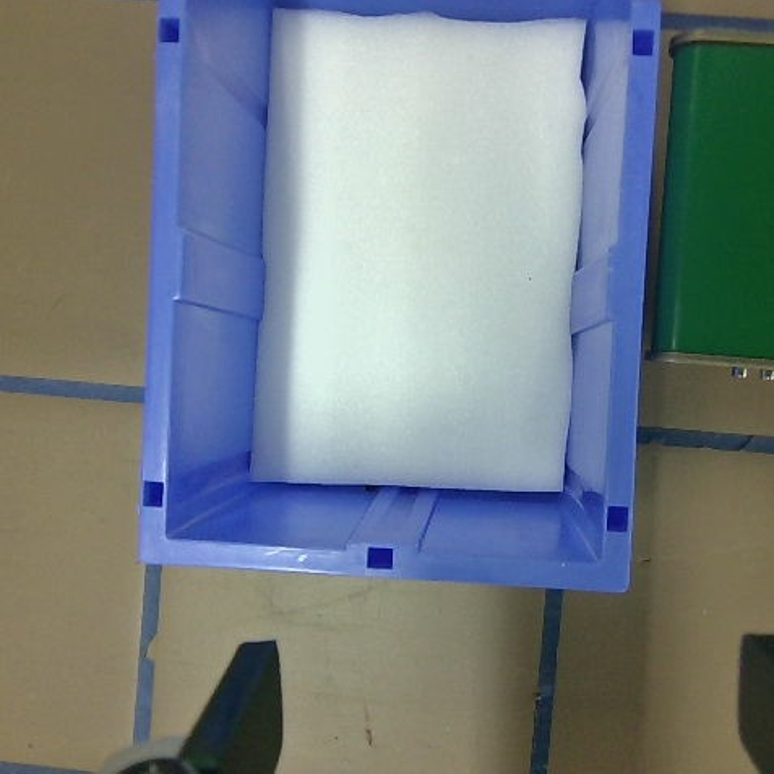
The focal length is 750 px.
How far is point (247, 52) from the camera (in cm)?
37.2
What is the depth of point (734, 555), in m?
0.432
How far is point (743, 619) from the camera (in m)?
0.433
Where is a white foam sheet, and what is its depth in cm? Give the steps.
Position in the image: (417, 257)
Opposite edges: (265, 243), (575, 258)
Apparent size = sqrt((575 - 265)^2 + (258 - 243)^2) = 310 px
True size ≈ 16.7 cm
Depth = focal length * true size / apparent size = 750 * 16.7 / 310 = 40.4 cm
